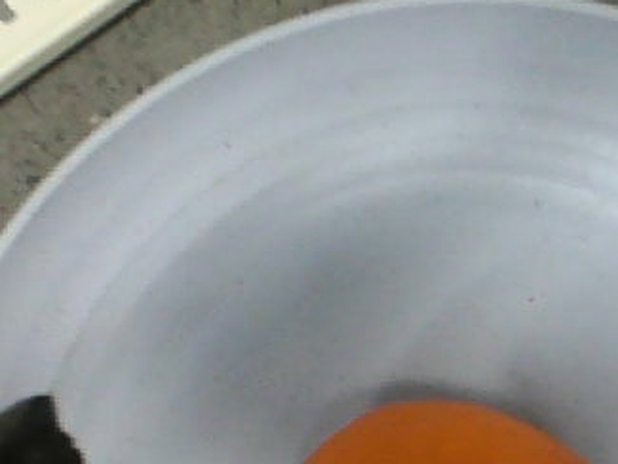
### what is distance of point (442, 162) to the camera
From the viewpoint of this photo, point (442, 162) is 21.4 cm away.

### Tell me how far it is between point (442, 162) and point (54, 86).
Taking depth into account, point (442, 162) and point (54, 86) are 9.8 cm apart.

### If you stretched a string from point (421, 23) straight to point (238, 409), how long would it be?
The vector from point (421, 23) to point (238, 409) has a length of 9.6 cm.

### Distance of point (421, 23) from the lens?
From where the picture was taken, point (421, 23) is about 20.0 cm away.

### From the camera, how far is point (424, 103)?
The distance between the lens and point (424, 103) is 21.0 cm.

